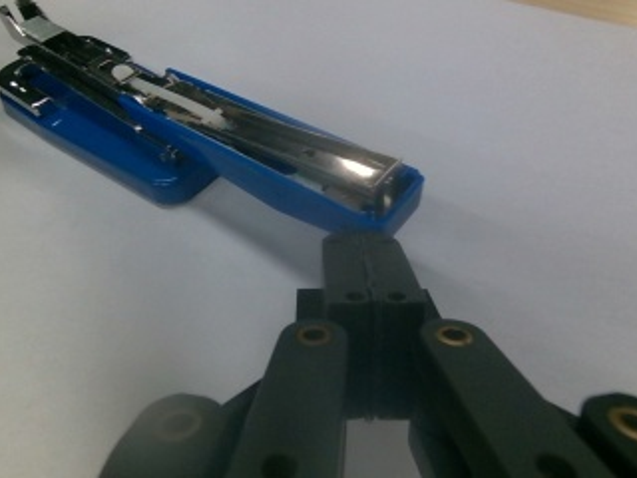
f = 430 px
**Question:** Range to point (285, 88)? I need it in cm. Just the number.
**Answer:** 21.0

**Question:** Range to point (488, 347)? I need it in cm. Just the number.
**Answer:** 6.7

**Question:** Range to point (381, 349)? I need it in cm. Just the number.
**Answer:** 7.6

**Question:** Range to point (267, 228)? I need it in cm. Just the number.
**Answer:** 15.6

